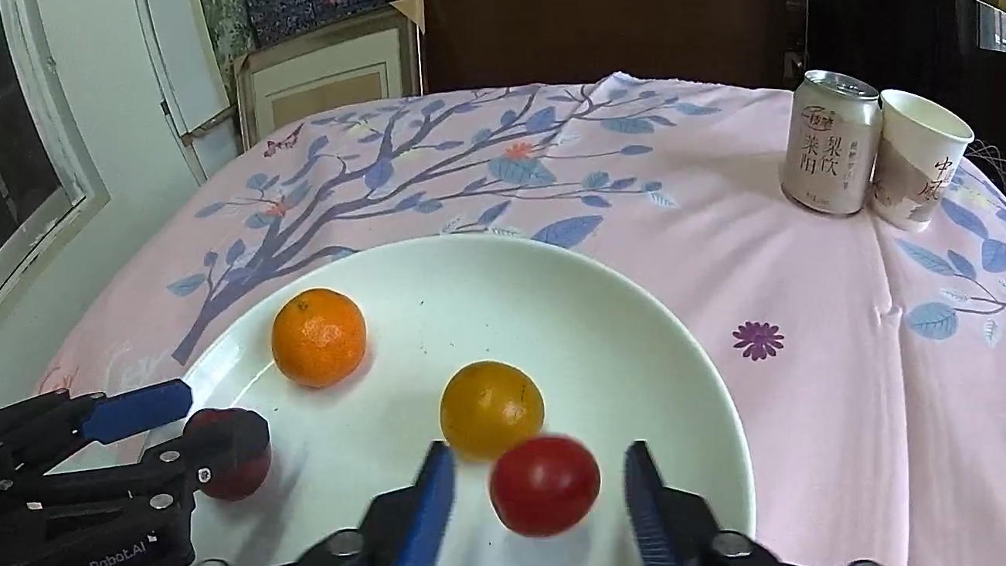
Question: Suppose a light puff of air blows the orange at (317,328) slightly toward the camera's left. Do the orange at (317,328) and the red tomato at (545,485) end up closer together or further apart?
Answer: further apart

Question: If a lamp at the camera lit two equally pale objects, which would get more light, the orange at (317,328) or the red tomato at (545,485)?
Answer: the red tomato

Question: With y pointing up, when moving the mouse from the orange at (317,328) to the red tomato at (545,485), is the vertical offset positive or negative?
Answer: negative

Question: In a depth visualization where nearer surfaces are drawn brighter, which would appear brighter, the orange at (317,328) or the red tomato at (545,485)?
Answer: the red tomato

